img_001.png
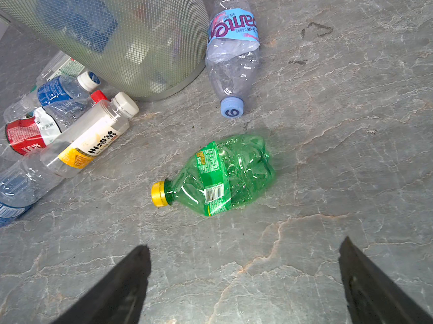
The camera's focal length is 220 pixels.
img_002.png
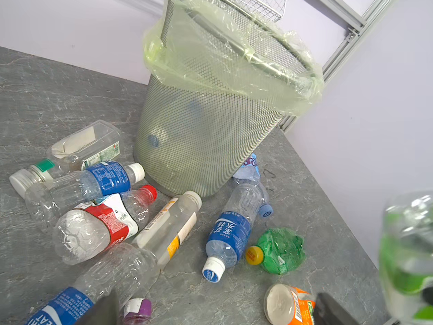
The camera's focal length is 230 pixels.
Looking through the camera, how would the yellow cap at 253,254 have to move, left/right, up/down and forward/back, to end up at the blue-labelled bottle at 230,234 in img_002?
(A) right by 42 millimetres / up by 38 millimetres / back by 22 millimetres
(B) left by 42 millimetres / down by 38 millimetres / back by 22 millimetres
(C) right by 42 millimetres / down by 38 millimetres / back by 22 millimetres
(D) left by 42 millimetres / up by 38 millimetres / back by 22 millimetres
(D) left by 42 millimetres / up by 38 millimetres / back by 22 millimetres
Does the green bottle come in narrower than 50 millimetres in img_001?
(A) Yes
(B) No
(B) No
